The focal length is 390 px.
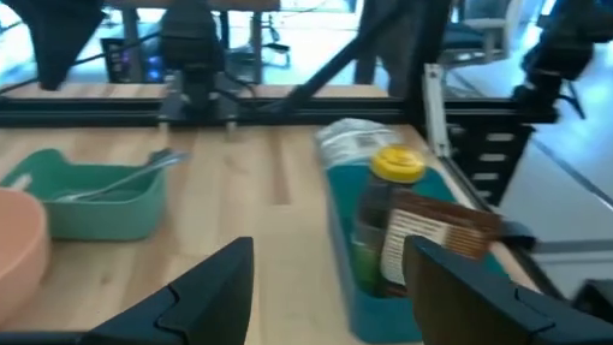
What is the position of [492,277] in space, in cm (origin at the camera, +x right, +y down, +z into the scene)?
(3.8, 2.1, 7.9)

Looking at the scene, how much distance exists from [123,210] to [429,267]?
351 mm

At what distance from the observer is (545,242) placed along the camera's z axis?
168.0 cm

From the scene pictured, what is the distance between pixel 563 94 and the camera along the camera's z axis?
70.9 centimetres

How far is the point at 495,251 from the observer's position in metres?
0.428

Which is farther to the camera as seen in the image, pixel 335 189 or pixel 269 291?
pixel 335 189

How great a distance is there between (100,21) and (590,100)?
12.285ft

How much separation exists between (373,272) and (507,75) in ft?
11.050

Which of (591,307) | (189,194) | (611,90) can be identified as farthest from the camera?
(611,90)

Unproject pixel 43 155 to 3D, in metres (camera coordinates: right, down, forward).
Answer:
(-0.298, -0.019, 0.434)

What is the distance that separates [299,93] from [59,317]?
1.487 feet

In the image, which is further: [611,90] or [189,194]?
[611,90]

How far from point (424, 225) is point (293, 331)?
0.470 feet

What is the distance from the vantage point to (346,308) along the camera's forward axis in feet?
1.137

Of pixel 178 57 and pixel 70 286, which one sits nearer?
pixel 70 286

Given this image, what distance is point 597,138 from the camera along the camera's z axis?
8.398 feet

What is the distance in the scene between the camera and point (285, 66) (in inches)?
123.73

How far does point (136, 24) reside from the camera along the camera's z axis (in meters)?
1.740

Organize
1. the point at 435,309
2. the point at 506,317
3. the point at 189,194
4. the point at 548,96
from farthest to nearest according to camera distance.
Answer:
1. the point at 548,96
2. the point at 189,194
3. the point at 435,309
4. the point at 506,317

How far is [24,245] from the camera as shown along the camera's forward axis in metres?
0.345

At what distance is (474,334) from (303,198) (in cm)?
41.8

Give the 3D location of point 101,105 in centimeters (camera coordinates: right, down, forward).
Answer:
(-35.0, -11.4, 65.8)

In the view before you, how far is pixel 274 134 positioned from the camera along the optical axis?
2.068 ft
